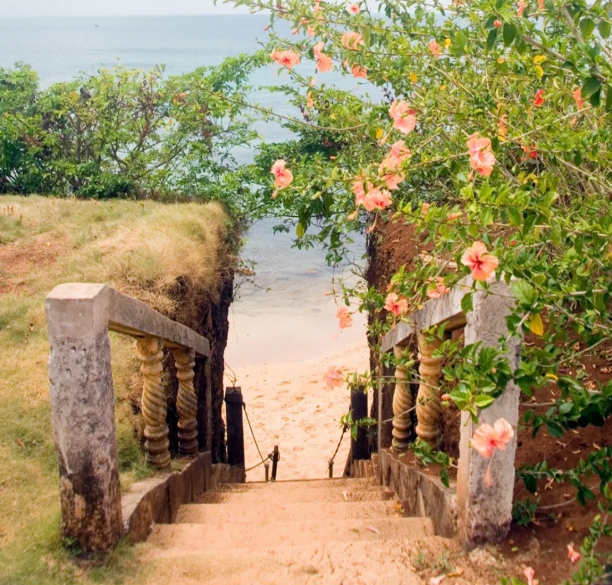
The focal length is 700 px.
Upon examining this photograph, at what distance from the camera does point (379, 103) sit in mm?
5199

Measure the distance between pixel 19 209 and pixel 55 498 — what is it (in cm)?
642

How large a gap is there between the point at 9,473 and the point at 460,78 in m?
2.90

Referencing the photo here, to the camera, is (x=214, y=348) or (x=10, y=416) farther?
(x=214, y=348)

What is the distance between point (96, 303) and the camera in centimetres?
237

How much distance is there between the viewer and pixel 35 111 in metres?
10.0

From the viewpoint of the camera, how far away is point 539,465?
7.54ft

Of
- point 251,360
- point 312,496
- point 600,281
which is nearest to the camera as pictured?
point 600,281

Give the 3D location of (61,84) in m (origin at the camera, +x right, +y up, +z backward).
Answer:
(-3.51, 2.98, -10.05)

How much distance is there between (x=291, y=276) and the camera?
68.6 feet

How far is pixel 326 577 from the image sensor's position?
91.5 inches

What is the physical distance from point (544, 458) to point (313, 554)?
989mm

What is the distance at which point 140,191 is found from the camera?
948cm

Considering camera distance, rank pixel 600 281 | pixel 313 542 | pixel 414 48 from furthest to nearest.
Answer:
1. pixel 414 48
2. pixel 313 542
3. pixel 600 281

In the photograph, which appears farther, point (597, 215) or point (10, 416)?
point (10, 416)

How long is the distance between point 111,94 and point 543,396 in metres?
8.44

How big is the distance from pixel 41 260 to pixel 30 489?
425 centimetres

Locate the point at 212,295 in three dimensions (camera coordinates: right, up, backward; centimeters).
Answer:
(-90, -3, -673)

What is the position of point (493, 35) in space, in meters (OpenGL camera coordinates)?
(0.57, 0.78, -2.12)

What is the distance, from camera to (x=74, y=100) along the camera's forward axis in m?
9.77

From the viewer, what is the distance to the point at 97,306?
7.82 ft

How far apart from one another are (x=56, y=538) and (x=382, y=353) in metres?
1.52

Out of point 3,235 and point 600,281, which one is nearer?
point 600,281
